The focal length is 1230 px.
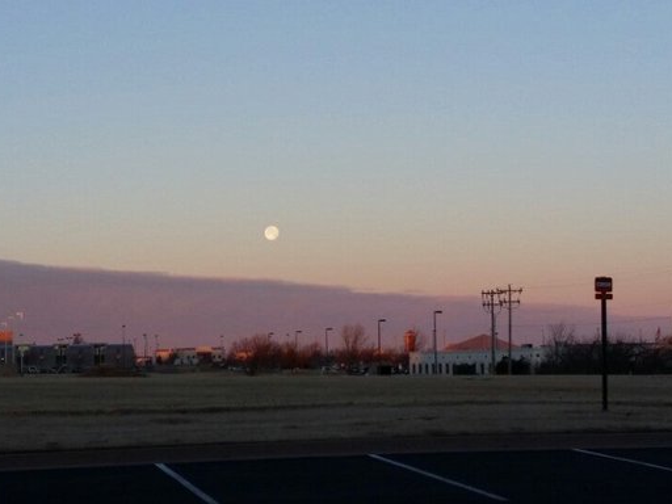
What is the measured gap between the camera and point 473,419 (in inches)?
1253

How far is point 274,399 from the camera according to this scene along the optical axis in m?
51.7

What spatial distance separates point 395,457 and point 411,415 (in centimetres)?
1415

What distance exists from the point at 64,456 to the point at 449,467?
273 inches

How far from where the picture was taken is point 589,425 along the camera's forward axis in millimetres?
28062

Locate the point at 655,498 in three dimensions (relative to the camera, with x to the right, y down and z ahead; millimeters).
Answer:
(3931, 3028, 15253)

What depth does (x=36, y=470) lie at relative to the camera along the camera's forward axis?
64.3ft

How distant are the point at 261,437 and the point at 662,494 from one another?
36.9 feet

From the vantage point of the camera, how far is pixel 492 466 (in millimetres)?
19344

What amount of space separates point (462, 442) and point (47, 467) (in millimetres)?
8028

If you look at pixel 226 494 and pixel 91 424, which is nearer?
pixel 226 494

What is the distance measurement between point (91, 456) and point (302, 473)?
15.9 feet

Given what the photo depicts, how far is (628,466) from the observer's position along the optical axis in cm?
1913

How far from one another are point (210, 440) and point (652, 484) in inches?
414

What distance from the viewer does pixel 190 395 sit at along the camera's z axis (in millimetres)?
59851

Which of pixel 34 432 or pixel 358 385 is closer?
pixel 34 432

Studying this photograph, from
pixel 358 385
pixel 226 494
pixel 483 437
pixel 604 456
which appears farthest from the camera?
pixel 358 385

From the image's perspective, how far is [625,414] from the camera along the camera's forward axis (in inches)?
1343

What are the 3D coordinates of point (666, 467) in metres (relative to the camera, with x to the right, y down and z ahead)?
(5.02, 3.29, 18.88)

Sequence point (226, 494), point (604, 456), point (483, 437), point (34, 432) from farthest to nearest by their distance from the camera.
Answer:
point (34, 432) > point (483, 437) > point (604, 456) > point (226, 494)

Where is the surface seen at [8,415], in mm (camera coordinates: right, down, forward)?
(-10357, 5169, 38850)

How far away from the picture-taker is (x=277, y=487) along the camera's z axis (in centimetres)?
1682
